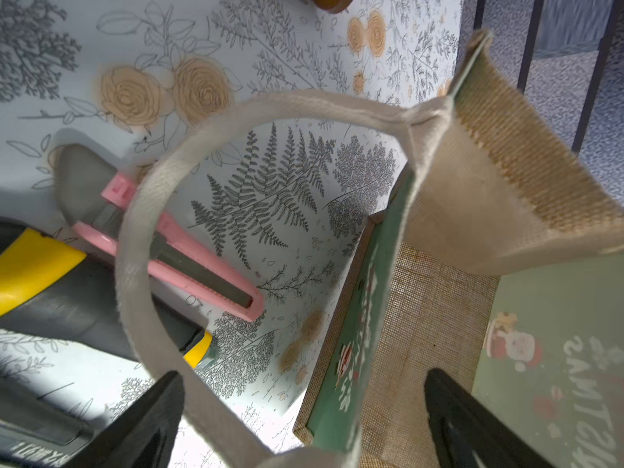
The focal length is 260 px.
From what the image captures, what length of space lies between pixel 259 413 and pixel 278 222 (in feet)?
0.59

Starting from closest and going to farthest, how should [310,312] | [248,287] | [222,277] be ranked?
[222,277]
[248,287]
[310,312]

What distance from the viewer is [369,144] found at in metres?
0.32

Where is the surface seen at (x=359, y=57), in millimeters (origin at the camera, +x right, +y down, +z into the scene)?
(48, -168, 268)

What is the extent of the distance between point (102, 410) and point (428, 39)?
0.51 m

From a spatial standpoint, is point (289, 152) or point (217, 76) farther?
point (289, 152)

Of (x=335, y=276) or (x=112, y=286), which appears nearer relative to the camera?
(x=112, y=286)

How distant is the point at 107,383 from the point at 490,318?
305 millimetres

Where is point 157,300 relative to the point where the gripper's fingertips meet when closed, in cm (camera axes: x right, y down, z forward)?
(-8.9, -1.2, 5.9)

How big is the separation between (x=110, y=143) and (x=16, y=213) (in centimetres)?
4.8

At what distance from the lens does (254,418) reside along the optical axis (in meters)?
0.26

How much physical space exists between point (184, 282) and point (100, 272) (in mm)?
48

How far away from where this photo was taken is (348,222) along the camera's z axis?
315mm

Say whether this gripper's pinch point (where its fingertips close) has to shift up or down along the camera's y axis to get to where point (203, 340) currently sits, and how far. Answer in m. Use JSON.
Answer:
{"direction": "down", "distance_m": 0.020}

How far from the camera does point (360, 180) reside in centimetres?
31.7

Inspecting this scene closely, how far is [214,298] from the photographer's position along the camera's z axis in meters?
0.19

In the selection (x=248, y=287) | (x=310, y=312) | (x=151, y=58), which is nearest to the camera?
(x=151, y=58)

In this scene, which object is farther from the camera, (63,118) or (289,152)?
(289,152)

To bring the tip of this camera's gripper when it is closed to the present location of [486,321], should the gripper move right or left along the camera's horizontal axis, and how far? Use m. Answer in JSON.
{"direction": "right", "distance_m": 0.168}

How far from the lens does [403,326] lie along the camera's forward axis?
0.931ft

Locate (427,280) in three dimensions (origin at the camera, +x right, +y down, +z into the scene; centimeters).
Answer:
(12.2, 4.7, 28.6)

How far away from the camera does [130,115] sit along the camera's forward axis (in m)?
0.13

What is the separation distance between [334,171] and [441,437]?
22.4 centimetres

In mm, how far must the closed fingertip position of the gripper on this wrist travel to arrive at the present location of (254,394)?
187

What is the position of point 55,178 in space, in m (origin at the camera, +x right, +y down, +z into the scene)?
(-0.118, -0.024, 0.116)

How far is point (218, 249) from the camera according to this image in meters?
0.19

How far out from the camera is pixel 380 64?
299 millimetres
